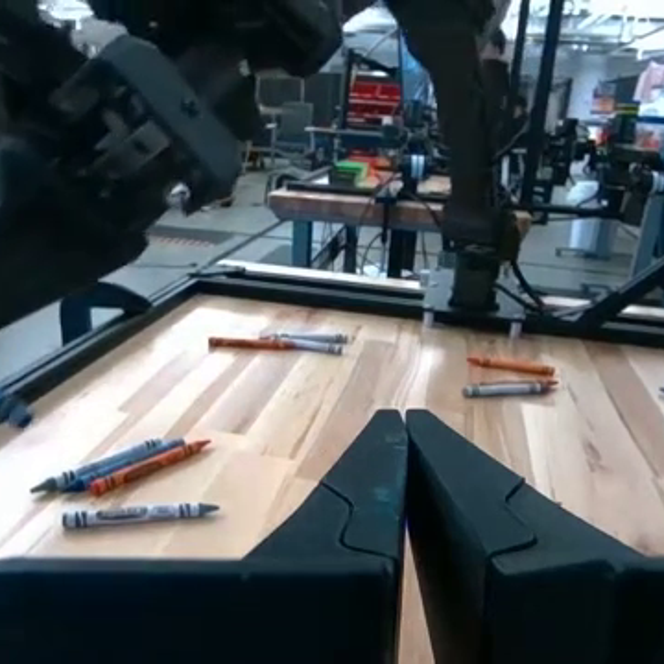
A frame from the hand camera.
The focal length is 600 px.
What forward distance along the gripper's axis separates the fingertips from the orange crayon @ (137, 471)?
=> The orange crayon @ (137, 471) is 26 centimetres ahead.
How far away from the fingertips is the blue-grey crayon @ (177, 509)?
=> Around 30 centimetres to the blue-grey crayon @ (177, 509).
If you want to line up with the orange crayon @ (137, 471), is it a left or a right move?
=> Left!
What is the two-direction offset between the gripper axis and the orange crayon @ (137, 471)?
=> It's 16 centimetres left and 17 centimetres down.
